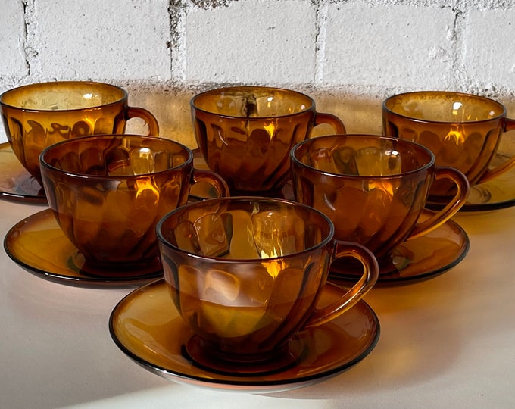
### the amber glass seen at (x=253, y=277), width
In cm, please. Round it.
9

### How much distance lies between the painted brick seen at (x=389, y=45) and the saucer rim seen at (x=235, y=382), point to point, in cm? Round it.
43

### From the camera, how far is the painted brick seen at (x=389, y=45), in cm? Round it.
96

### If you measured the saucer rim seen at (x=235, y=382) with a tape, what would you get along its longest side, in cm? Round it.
13

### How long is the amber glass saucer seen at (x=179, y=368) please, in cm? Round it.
14

